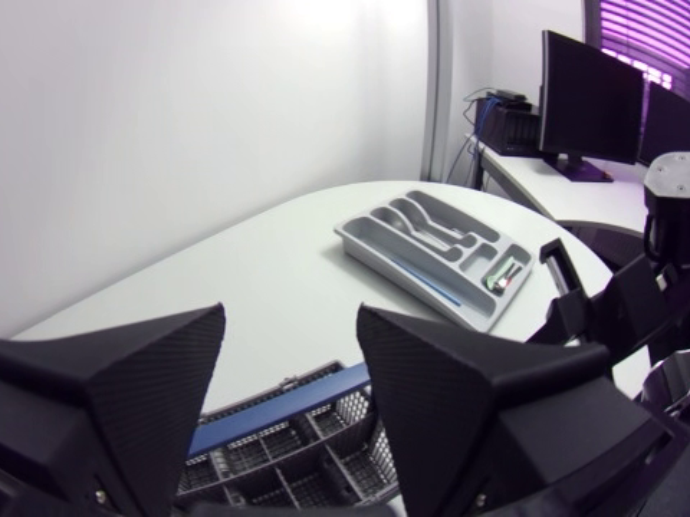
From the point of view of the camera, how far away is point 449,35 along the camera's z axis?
2.346 ft

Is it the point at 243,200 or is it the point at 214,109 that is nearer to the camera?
the point at 214,109

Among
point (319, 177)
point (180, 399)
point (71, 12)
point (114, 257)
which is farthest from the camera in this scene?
point (319, 177)

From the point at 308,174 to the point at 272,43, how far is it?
387mm

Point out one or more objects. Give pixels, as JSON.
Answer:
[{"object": "organizer", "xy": [365, 240]}]

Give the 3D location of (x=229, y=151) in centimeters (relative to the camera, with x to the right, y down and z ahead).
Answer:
(-26.1, -24.6, 68.4)

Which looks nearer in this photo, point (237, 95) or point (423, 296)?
point (423, 296)

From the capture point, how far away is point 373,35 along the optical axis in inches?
33.58

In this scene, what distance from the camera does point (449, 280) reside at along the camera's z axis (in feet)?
1.93

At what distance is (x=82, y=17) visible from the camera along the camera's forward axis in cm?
30.1

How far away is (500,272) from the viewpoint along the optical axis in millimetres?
622

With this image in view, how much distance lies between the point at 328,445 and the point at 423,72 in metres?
1.30

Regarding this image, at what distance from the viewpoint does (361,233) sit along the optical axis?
2.318 feet

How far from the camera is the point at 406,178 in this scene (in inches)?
52.42

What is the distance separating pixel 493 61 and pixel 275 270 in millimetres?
2016

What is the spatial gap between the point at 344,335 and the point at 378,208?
32.1 centimetres

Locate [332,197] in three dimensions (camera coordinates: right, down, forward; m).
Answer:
(-0.032, -0.166, 0.877)

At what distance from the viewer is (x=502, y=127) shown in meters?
1.14
